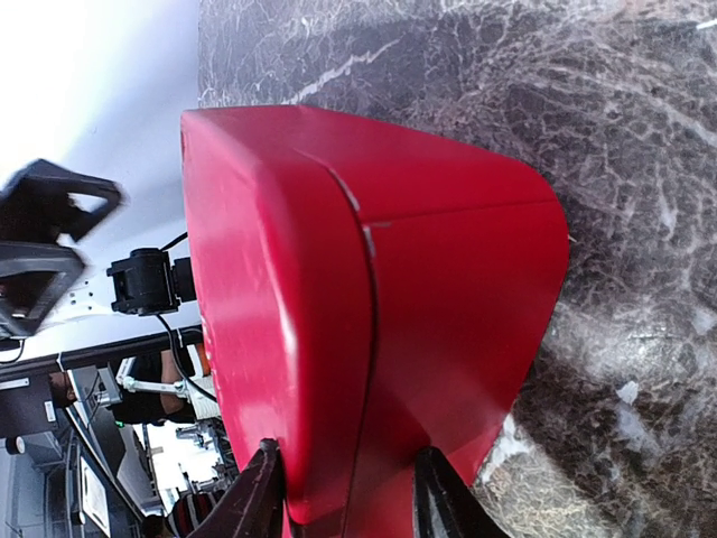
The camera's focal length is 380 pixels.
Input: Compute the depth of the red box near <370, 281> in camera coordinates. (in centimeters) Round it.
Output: 5 cm
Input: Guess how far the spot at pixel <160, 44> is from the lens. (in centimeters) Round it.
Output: 50 cm
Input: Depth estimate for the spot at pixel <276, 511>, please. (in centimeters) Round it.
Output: 8 cm
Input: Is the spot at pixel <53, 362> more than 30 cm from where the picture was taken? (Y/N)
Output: Y
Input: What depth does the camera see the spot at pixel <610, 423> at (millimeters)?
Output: 71 mm
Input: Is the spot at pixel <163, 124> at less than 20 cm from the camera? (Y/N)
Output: N
